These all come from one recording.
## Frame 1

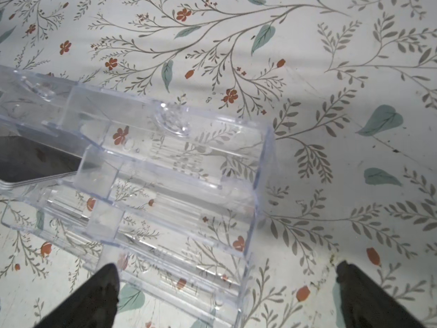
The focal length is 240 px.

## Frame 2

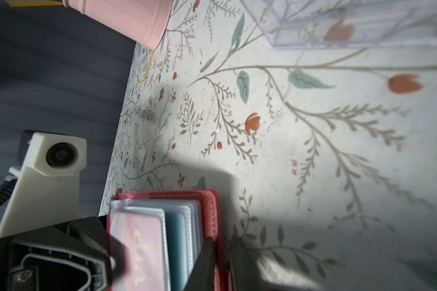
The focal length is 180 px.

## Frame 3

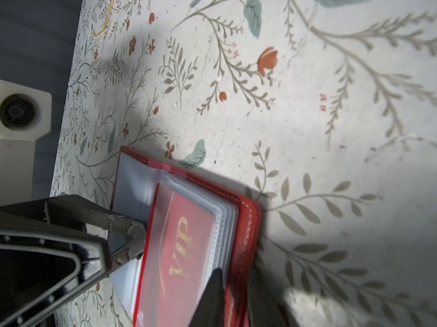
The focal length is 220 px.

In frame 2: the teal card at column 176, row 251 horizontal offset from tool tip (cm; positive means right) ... -2.7
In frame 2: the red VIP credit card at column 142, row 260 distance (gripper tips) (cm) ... 5.2
